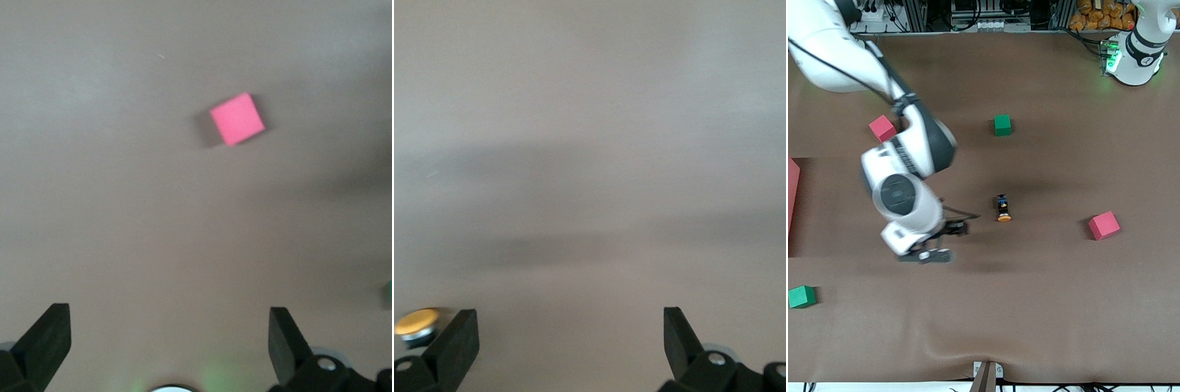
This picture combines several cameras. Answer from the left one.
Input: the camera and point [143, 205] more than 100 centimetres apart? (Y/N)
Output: N
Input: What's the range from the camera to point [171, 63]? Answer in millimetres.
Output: 538 millimetres
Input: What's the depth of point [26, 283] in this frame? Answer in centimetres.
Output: 63.8 centimetres
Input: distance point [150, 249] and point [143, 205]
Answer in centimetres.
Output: 8.4 centimetres
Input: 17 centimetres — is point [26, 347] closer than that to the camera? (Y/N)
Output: Y
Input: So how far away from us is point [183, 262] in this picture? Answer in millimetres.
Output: 626 millimetres
